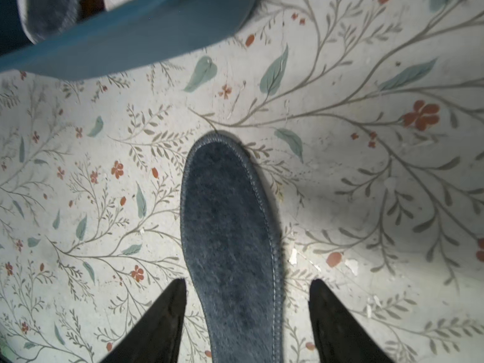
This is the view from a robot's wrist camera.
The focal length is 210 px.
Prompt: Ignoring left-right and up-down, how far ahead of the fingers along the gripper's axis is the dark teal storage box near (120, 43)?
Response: About 8.3 centimeters

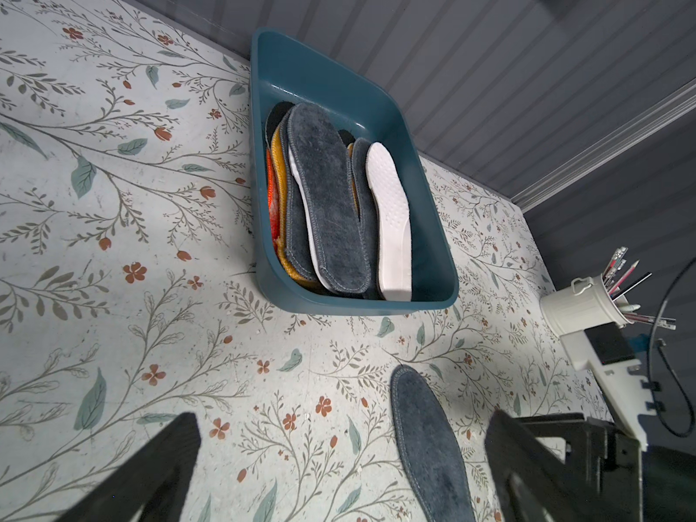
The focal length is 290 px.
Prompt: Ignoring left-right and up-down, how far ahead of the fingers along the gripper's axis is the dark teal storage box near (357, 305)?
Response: About 14.6 centimeters

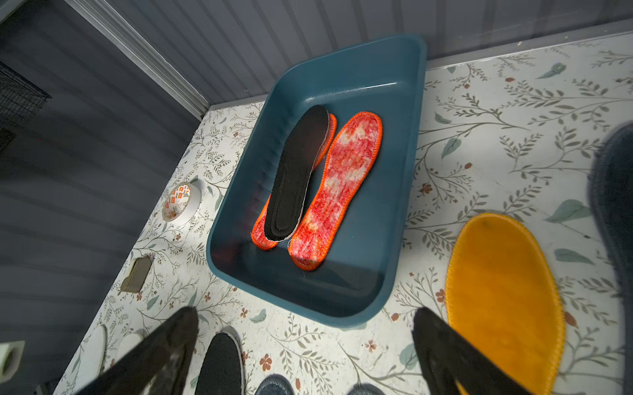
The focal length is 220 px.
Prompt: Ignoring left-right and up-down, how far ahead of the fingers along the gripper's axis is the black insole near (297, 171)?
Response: About 26.7 centimeters

